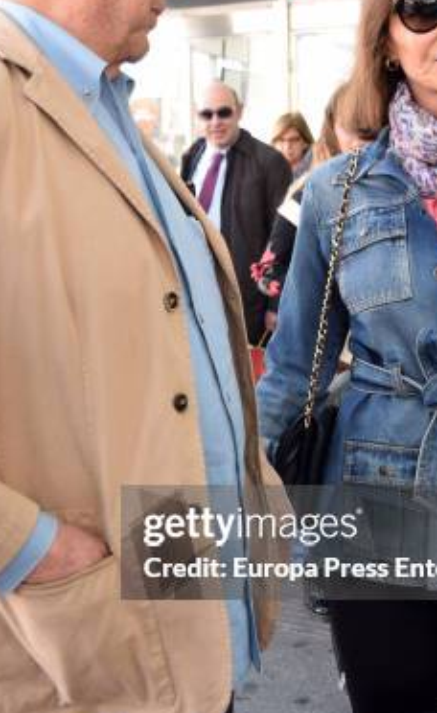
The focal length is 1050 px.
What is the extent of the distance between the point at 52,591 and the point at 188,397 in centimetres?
29

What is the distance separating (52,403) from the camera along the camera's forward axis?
1.25 meters

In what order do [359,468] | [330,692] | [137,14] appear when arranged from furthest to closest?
[330,692], [359,468], [137,14]

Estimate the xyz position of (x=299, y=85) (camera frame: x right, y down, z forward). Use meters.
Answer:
(0.69, -2.29, 8.83)

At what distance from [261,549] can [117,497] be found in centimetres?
46

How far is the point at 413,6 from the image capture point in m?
1.76

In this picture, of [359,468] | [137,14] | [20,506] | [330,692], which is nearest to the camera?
[20,506]

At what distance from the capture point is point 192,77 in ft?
29.7

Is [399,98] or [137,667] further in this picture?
[399,98]

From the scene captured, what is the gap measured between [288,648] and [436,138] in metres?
2.26

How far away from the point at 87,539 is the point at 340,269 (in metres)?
0.78

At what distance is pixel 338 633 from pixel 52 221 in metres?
0.98

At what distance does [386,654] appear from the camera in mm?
1794

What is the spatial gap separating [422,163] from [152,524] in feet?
2.73

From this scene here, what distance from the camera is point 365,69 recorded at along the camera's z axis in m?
1.90

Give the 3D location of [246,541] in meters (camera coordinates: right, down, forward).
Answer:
(0.04, 0.28, 1.57)

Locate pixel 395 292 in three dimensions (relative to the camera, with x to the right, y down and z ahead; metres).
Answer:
(0.29, -0.11, 1.74)

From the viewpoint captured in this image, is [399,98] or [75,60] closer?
[75,60]

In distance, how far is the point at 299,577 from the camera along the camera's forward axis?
201 cm

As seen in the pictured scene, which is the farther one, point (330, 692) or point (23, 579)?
point (330, 692)

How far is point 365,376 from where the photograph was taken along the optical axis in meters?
1.79

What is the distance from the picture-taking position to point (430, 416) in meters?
1.71

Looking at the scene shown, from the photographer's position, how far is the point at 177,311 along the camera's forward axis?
1340mm
